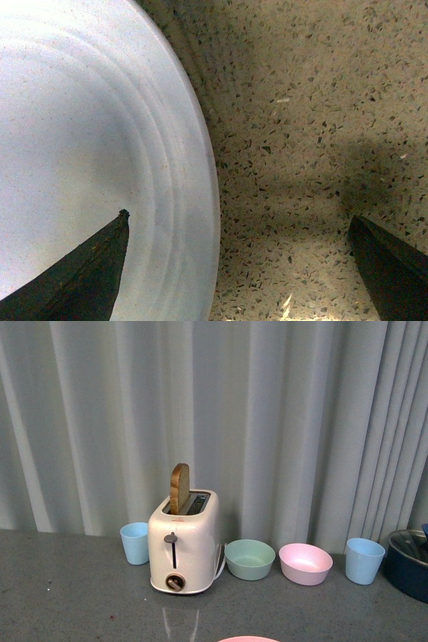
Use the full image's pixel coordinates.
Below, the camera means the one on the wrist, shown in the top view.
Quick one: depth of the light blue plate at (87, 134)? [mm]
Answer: I'd estimate 114 millimetres.
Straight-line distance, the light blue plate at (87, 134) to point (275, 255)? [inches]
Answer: Straight line: 3.7 inches.
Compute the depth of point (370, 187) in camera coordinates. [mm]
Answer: Maybe 106 millimetres.
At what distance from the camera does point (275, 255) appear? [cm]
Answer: 10.8 centimetres from the camera.
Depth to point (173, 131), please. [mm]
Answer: I'd estimate 100 millimetres.
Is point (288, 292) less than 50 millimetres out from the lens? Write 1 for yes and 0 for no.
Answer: 0
